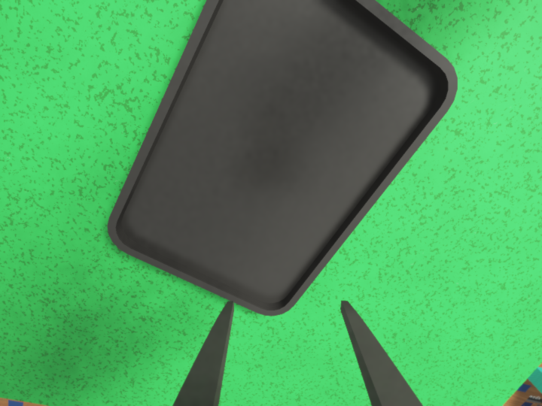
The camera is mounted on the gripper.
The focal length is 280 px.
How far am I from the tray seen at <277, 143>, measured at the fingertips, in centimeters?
13.7

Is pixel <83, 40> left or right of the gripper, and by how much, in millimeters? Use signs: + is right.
-153

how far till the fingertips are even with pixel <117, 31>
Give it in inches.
4.3

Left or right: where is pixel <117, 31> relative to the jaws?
left

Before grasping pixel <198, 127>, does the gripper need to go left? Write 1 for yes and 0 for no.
1

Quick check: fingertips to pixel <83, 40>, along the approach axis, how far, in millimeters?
108

